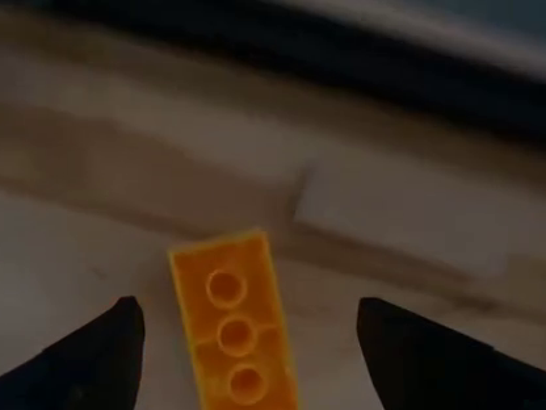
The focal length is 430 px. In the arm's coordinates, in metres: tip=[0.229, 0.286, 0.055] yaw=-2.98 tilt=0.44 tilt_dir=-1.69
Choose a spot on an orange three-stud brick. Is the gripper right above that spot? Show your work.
Orange three-stud brick: at (234, 334)
Where the gripper would land: (235, 305)
Error right in the picture ≈ 0.000 m
Error up in the picture ≈ -0.010 m
Picture right, in the arm's axes = (cos(yaw), sin(yaw)) = (cos(-2.98), sin(-2.98)) = (-0.987, -0.161)
Picture up, in the arm's axes = (-sin(yaw), cos(yaw)) = (0.161, -0.987)
Move = error right * picture right + error up * picture up = 0.000 * (-0.987, -0.161) + (-0.010) * (0.161, -0.987) = (-0.002, 0.010) m
New position = tip + move = (0.229, 0.286) + (-0.002, 0.010) = (0.227, 0.296) m
Distance to move = sqrt((-0.002)^2 + 0.010^2) = 0.010 m
Lined up (within 0.02 m)? 0.010 < 0.02, so yes
